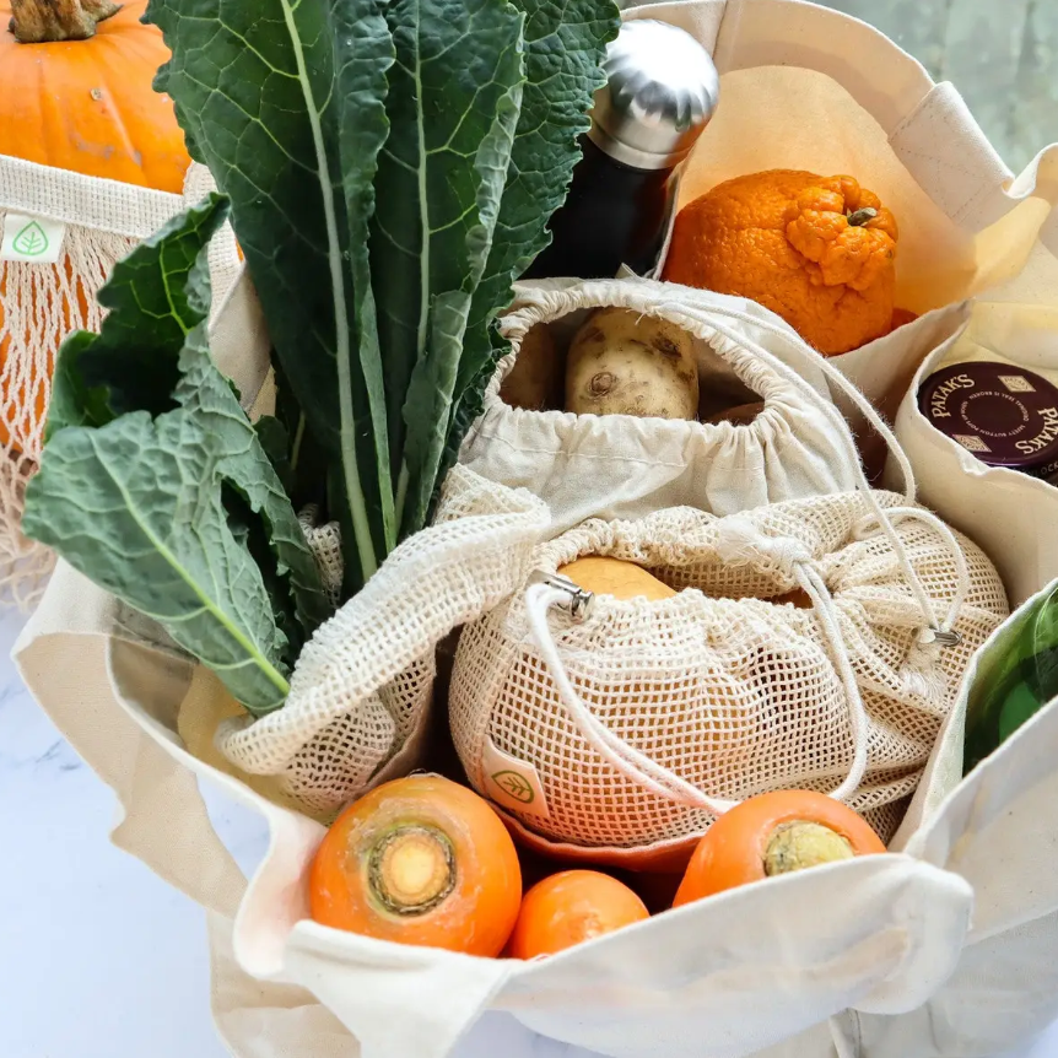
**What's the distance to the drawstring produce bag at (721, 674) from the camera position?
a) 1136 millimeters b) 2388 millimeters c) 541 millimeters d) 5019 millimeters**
c)

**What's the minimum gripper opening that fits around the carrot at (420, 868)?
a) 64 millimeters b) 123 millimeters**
a)

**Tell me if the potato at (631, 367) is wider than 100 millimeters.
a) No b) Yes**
a)

